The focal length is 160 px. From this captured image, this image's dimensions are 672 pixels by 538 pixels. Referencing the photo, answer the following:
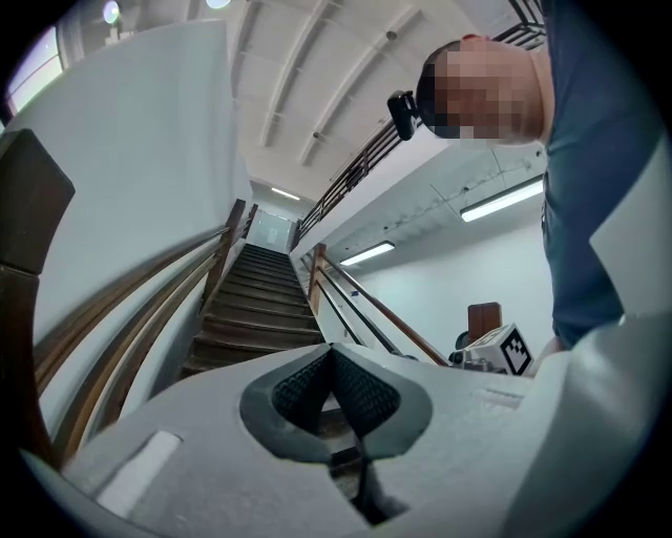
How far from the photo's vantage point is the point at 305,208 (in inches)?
243.38

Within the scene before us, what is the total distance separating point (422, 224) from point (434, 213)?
26.8cm

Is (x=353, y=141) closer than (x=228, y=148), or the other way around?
(x=228, y=148)

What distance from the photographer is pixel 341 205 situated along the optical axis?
2.075 meters

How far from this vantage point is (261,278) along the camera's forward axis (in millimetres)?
2330

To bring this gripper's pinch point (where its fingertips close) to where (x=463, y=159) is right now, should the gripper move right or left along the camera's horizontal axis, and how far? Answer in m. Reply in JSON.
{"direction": "right", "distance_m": 0.997}

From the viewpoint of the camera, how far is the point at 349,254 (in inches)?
131.12

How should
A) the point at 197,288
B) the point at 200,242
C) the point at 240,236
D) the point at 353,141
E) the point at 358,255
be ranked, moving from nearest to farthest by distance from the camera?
the point at 200,242
the point at 197,288
the point at 358,255
the point at 240,236
the point at 353,141

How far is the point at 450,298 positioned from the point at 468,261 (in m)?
0.517

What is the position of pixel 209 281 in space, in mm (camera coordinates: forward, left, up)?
(1584, 1481, -165)

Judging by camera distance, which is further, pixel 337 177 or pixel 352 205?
pixel 337 177

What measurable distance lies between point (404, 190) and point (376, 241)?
1.365 metres

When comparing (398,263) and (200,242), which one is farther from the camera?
(398,263)

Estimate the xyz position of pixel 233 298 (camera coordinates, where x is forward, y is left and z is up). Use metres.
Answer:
(1.639, 1.175, -0.369)

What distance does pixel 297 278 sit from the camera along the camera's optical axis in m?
2.902

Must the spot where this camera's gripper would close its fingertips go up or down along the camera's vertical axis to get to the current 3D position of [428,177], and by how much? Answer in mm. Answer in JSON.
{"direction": "up", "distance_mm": 827}

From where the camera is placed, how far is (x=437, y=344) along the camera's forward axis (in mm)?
1659

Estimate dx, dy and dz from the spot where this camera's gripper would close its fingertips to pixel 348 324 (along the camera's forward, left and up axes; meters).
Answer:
(1.349, -0.116, -0.491)

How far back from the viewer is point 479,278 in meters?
1.450

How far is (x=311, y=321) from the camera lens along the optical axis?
1.876 metres

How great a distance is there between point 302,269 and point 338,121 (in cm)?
423.5

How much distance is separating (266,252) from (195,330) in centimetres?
278.3

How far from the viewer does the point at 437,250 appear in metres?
2.023

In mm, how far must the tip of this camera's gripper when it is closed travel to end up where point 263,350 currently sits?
1339

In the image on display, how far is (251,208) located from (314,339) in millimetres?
3906

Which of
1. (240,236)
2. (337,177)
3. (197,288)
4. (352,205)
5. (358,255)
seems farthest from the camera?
(337,177)

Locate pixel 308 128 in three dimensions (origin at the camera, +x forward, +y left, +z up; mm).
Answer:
(3779, 794, 4100)
